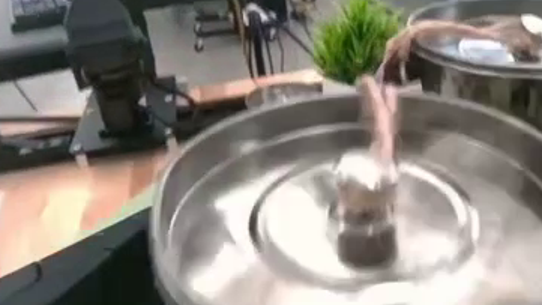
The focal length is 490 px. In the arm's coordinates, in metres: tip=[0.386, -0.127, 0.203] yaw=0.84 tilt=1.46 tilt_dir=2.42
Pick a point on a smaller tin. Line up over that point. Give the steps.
Smaller tin: at (358, 230)
Spot straight below the gripper: (360, 224)
Error right in the image ≈ -0.002 m
Error up in the image ≈ -0.022 m
Image right, in the arm's axes = (cos(yaw), sin(yaw)) = (cos(0.84), sin(0.84)) = (0.667, 0.745)
Image up, in the arm's axes = (-sin(yaw), cos(yaw)) = (-0.745, 0.667)
Move = error right × image right + error up × image up = -0.002 × (0.667, 0.745) + (-0.022) × (-0.745, 0.667) = (0.015, -0.016) m
New position = tip + move = (0.386, -0.127) + (0.015, -0.016) = (0.401, -0.143) m
Length of the move = √(0.015² + (-0.016)²) = 0.022 m
Lined up already (within 0.02 m)? 0.022 ≥ 0.02, so no
